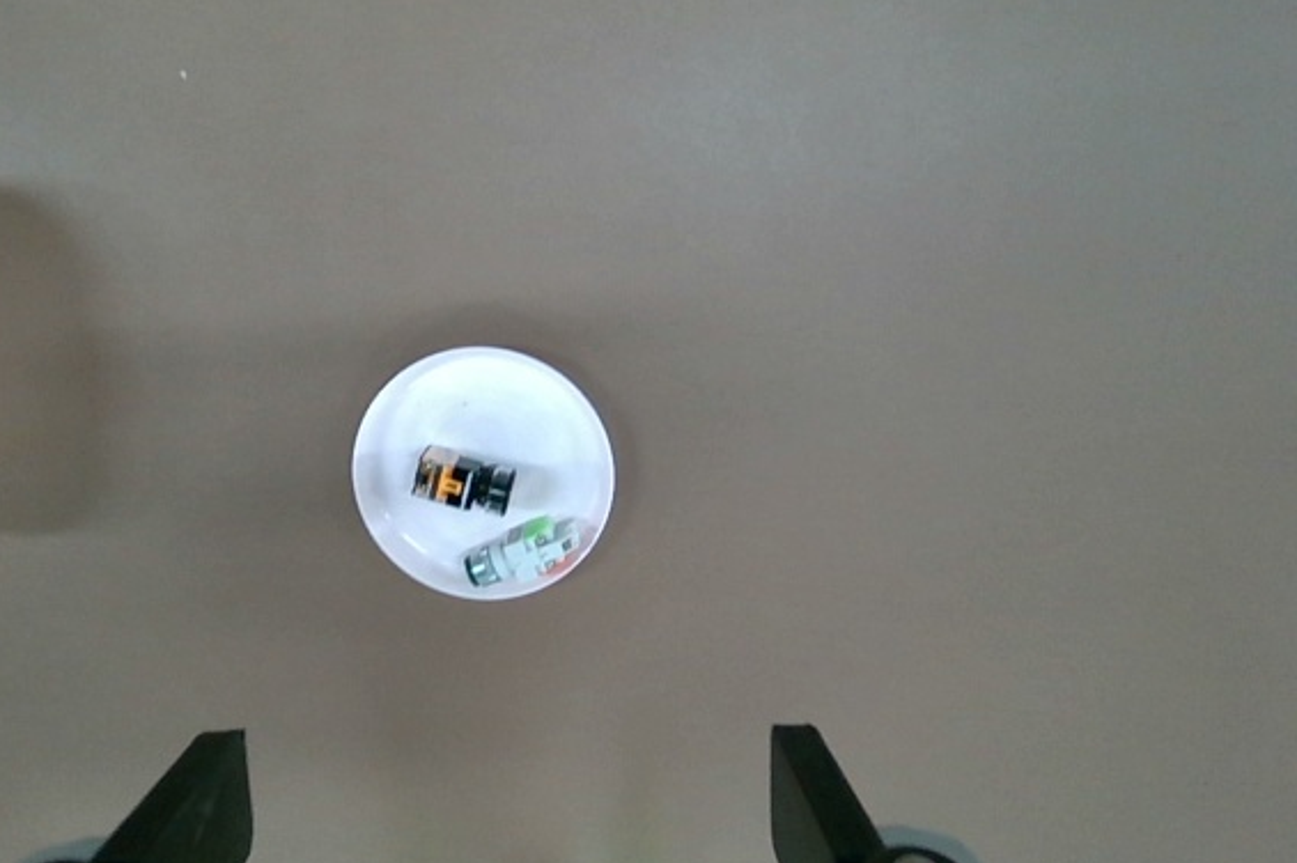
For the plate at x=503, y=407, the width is 0.183 m.
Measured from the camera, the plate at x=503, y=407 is 0.625 m away.
